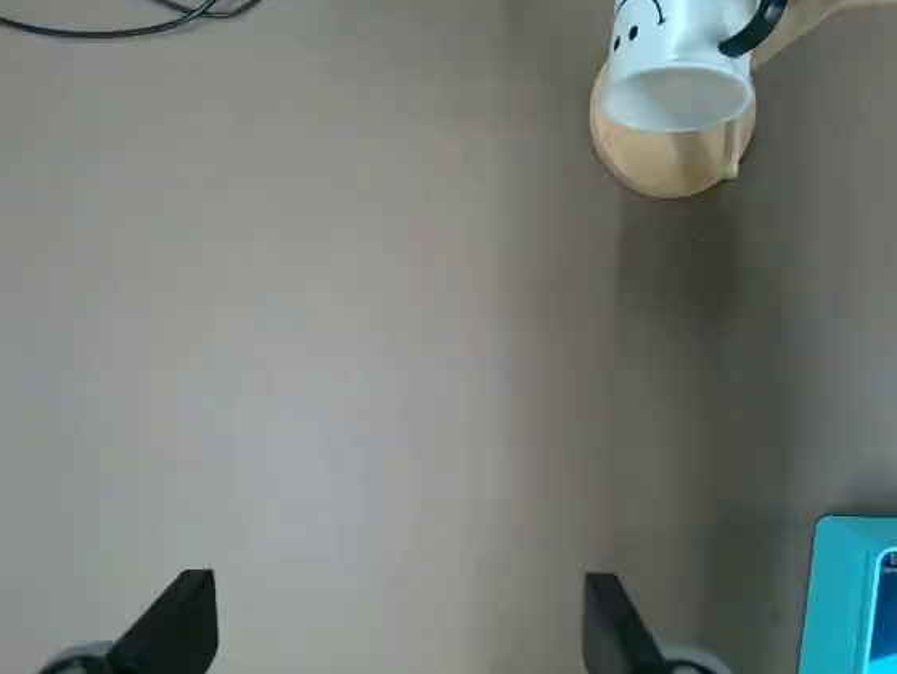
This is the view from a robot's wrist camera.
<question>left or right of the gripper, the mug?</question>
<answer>Right.</answer>
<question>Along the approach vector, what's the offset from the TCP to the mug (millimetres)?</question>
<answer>242 mm.</answer>
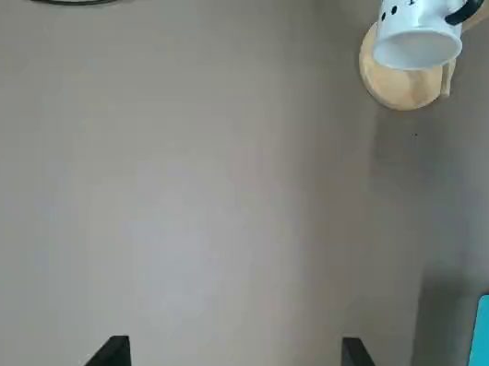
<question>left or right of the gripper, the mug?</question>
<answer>Right.</answer>
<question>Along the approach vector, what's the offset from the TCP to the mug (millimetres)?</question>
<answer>246 mm.</answer>
